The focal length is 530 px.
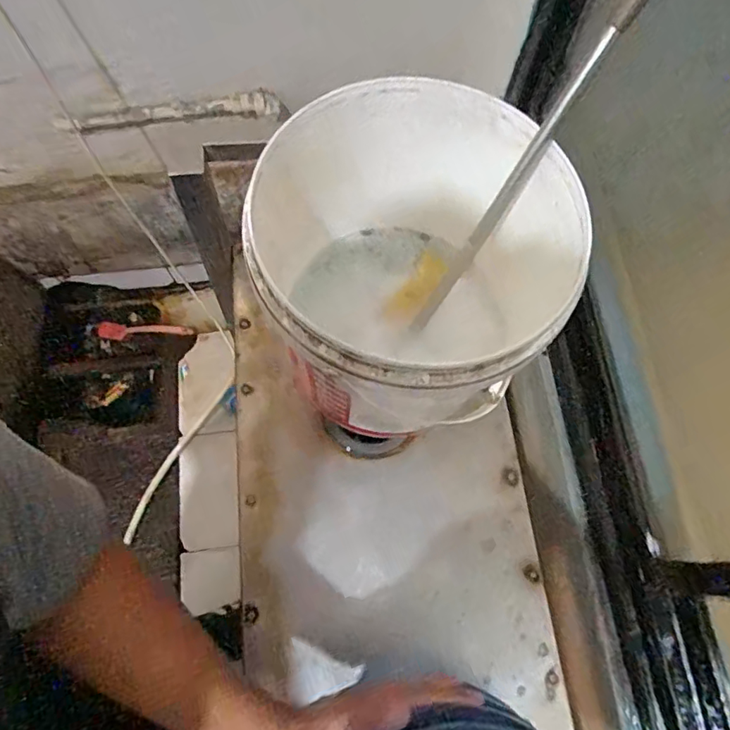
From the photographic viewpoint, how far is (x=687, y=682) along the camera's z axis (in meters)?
0.59

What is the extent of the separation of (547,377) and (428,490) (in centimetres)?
22.8

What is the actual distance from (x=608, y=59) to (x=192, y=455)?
123.2cm

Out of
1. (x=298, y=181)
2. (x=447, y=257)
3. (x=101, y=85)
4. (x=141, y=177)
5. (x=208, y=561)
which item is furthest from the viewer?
(x=208, y=561)

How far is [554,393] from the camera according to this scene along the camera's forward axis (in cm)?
74.6

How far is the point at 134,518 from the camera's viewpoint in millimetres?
1314

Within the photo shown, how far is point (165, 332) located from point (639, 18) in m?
1.33

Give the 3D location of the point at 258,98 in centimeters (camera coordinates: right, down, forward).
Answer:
(-19.7, -49.3, 98.9)

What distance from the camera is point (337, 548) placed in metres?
0.70

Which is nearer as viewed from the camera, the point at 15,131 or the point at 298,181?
the point at 298,181

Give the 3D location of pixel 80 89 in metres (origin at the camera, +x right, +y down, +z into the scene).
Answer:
(-0.498, -0.484, 0.938)

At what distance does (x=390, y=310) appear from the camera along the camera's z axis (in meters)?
0.68

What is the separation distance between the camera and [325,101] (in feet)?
1.66

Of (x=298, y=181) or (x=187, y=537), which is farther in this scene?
(x=187, y=537)

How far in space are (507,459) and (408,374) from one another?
33.9cm

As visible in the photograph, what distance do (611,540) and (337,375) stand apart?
0.46 meters

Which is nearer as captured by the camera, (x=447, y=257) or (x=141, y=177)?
(x=447, y=257)

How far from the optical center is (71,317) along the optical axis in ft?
4.93

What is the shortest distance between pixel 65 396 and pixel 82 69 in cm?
90.8

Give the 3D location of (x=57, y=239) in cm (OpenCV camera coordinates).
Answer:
(-72.2, -29.5, 125.5)

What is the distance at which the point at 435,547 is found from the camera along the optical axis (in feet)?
2.28

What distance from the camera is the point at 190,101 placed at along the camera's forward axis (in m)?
0.96

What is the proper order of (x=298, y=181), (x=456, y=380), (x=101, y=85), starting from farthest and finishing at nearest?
(x=101, y=85) → (x=298, y=181) → (x=456, y=380)
